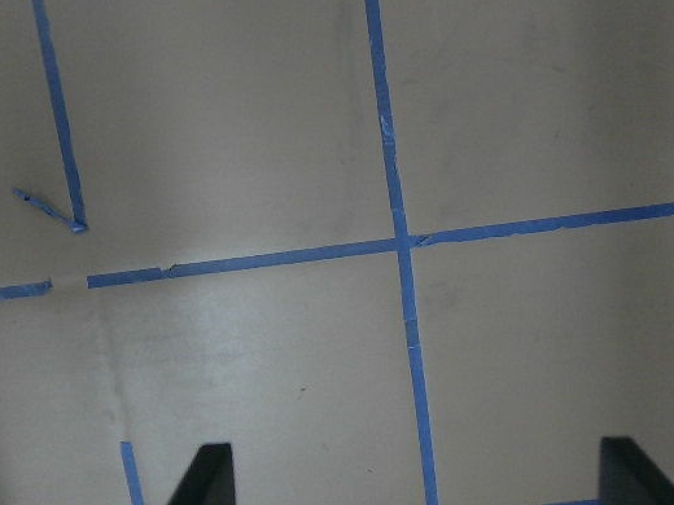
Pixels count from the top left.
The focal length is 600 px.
Report the point-to-point distance between the spot at x=538, y=299 and the spot at x=395, y=269.
A) 11cm
B) 6cm
A)
What's the spatial distance between the spot at x=648, y=205 and the spot at x=331, y=14?
A) 28cm
B) 61cm
C) 13cm
D) 6cm
A)
Estimate depth: the spot at x=648, y=205.
A) 44cm
B) 89cm
C) 22cm
D) 11cm
A)
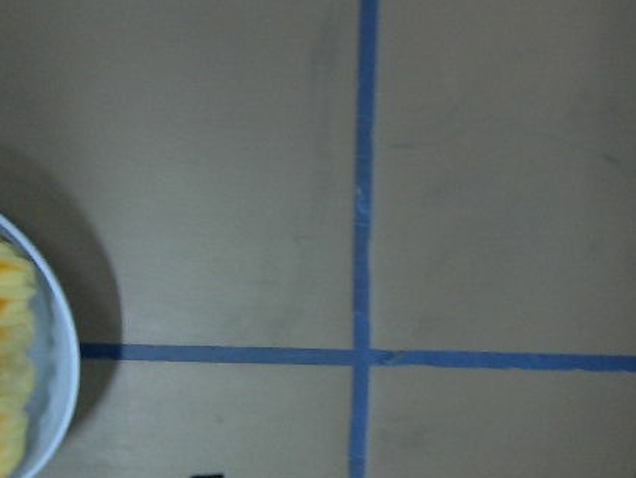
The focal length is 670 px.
Report the point-to-point distance between the spot at x=501, y=377 and the spot at x=241, y=314.
A) 15cm
B) 25cm
A)
What's the spatial distance between the spot at x=630, y=273 and the spot at x=368, y=74?
A) 32cm
B) 56cm
C) 18cm
C)
Estimate depth: the spot at x=567, y=234.
A) 35cm
B) 56cm
C) 142cm
D) 89cm
A)
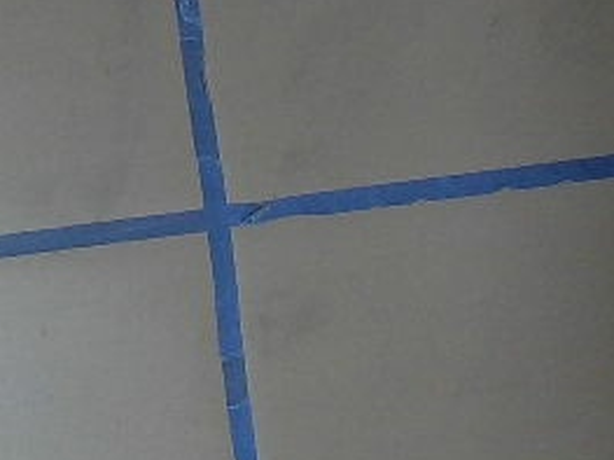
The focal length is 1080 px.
Report the point-to-point distance between the spot at x=148, y=215 and the spot at x=68, y=150.
A) 2cm
B) 4cm
B)
What's the spatial distance between the spot at x=339, y=201 and the spot at x=311, y=370?
A) 8cm
B) 2cm
C) 4cm
D) 1cm
A)
Estimate depth: the spot at x=339, y=201.
A) 47cm
B) 68cm
A)
